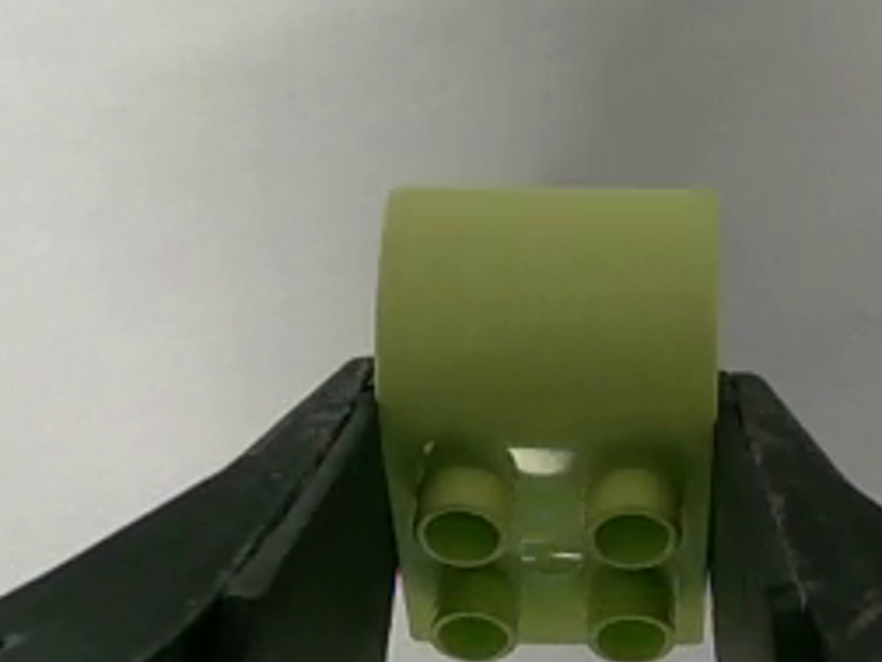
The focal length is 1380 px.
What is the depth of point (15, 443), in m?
0.22
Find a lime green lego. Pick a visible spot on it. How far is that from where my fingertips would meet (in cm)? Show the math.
Where the fingertips would meet: at (557, 399), depth ~ 14.9 cm
Lime green lego: at (544, 316), depth ~ 12.7 cm
Forward = object depth - fingertip depth = 12.7 - 14.9 = -2.2 cm
Right of the fingertips ~ 0.0 cm
Down from the fingertips ~ -1.0 cm
Straight-line distance = sqrt(forward**2 + right**2 + down**2) = sqrt((-2.2)**2 + 0.0**2 + (-1.0)**2) = 2.4 cm
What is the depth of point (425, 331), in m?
0.13
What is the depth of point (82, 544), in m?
0.23
